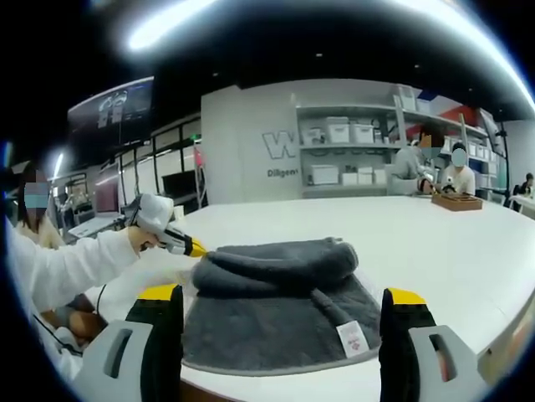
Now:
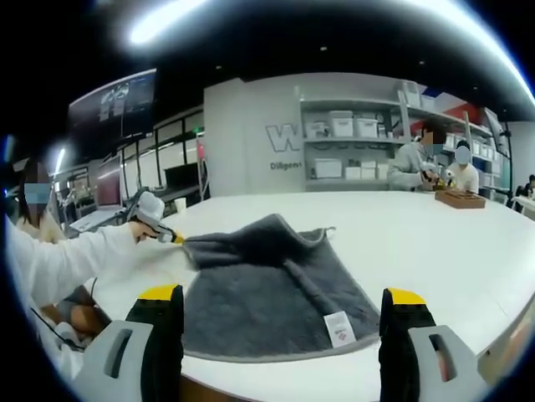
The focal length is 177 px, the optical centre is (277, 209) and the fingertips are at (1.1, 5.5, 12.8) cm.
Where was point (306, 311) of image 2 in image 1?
[317, 322]
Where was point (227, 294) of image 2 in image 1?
[235, 305]
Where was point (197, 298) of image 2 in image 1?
[204, 309]
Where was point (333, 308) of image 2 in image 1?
[345, 318]
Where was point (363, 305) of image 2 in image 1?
[374, 313]
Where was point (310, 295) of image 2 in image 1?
[321, 305]
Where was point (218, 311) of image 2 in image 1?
[226, 322]
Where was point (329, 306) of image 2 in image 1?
[341, 315]
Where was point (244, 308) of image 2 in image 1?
[253, 320]
